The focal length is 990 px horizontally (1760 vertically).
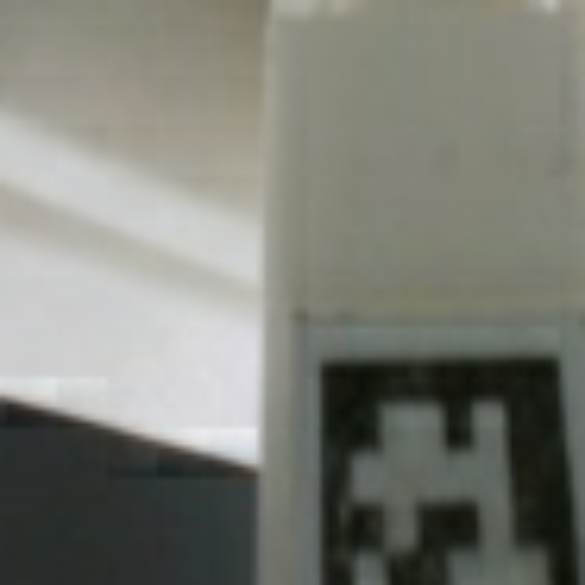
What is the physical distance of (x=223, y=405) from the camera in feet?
0.438

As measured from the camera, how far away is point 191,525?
0.197 meters

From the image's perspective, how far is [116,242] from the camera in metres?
0.123

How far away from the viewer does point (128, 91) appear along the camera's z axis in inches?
4.73

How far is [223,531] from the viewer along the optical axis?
0.197 m

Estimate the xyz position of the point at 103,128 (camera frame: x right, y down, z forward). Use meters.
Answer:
(-0.022, -0.011, 0.117)

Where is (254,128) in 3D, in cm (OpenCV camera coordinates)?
(-0.5, -1.1, 12.4)

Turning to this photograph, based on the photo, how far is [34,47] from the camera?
0.119m

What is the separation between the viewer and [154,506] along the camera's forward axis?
7.64 inches

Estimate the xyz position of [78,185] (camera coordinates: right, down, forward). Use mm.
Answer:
(-25, -7, 118)

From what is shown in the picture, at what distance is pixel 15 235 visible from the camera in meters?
0.123

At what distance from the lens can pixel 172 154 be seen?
118 millimetres
